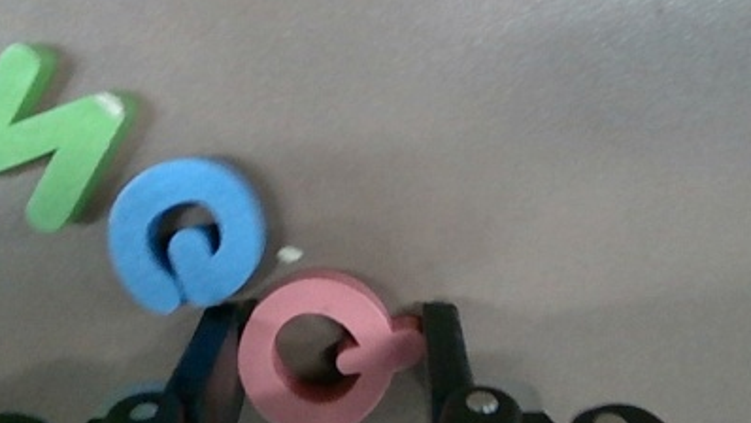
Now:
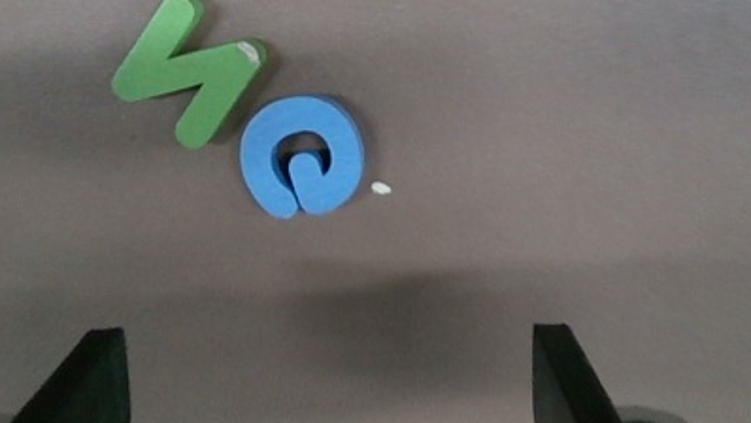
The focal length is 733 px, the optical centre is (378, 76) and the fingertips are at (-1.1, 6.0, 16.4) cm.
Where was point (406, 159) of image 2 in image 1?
[314, 221]
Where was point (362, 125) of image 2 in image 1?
[258, 187]
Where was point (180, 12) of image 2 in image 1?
[22, 66]
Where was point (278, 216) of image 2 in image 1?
[158, 312]
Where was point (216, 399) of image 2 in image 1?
out of view
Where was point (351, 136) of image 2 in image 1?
[246, 204]
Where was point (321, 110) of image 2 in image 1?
[206, 175]
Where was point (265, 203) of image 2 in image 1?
[140, 296]
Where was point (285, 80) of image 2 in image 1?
[160, 137]
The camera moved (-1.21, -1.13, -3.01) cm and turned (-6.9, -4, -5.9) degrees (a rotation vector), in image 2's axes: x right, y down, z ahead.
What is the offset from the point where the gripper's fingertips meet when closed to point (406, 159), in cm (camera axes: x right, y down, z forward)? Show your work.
Same point in image 1: (314, 221)
Lens distortion: small
Without the rotation = (314, 221) rotated by (6.9, 4, 5.9) degrees = (356, 126)
Disparity in x = 356 − 406 = -50 px
Pixels from centre = 356 − 378 = -22 px
Depth = (focal length × move right − pixels from centre × move ahead) / disparity = (733 × (-1.21) − (-22) × (-3.01)) / (-50) = (-886.93 − 66.22) / (-50) = -953.15 / (-50) = 19.1 cm
Right of the camera = (x − centre x) × depth / focal length = (406 − 378) × 19.1 / 733 = 0.7 cm
Down from the camera = (y − centre y) × depth / focal length = (159 − 76) × 19.1 / 733 = 2.2 cm
From the fingertips = (right, down, depth) − fingertips = (0.7, 2.2, 19.1) − (-1.1, 6.0, 16.4) = (1.8, -3.8, 2.7) cm
If I closed now, would that point be between the fingertips? no
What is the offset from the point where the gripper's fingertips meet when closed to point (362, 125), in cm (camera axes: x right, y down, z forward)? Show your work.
Same point in image 1: (258, 187)
Lens distortion: small
Without the rotation = (258, 187) rotated by (6.9, 4, 5.9) degrees = (305, 87)
Disparity in x = 305 − 362 = -57 px
Pixels from centre = 305 − 378 = -73 px
Depth = (focal length × move right − pixels from centre × move ahead) / disparity = (733 × (-1.21) − (-73) × (-3.01)) / (-57) = (-886.93 − 219.73) / (-57) = -1106.66 / (-57) = 19.4 cm
Right of the camera = (x − centre x) × depth / focal length = (362 − 378) × 19.4 / 733 = -0.4 cm
Down from the camera = (y − centre y) × depth / focal length = (125 − 76) × 19.4 / 733 = 1.3 cm
From the fingertips = (right, down, depth) − fingertips = (-0.4, 1.3, 19.4) − (-1.1, 6.0, 16.4) = (0.7, -4.7, 3.0) cm
If I closed now, would that point be between the fingertips? no
